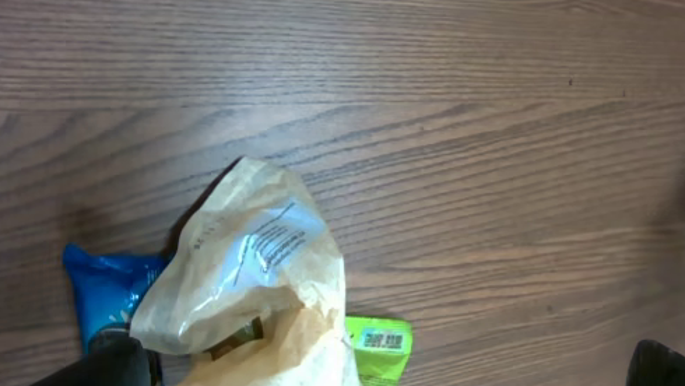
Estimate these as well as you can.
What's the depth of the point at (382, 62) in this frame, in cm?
Approximately 33.2 cm.

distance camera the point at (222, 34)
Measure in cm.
Approximately 30.0 cm.

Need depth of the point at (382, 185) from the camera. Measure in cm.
Approximately 33.7 cm.

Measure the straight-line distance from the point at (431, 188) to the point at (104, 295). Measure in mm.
Approximately 229 mm.

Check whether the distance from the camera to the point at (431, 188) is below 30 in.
Yes.

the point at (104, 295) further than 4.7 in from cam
Yes.

